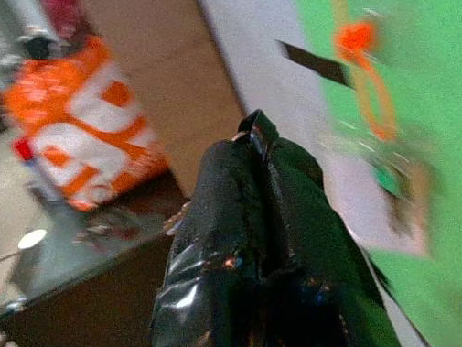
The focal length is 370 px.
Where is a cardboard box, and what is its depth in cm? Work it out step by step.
Location: (148, 17)
Opposite edges: (136, 94), (221, 55)
Span in pixels = √((221 - 136)² + (94 - 55)²) = 94 px
Actual span ≈ 15.6 cm
Depth = focal length · actual span / span in pixels = 370 · 15.6 / 94 = 61.4 cm
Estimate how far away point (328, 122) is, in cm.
30.8
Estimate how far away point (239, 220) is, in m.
0.06
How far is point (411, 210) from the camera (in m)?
0.21
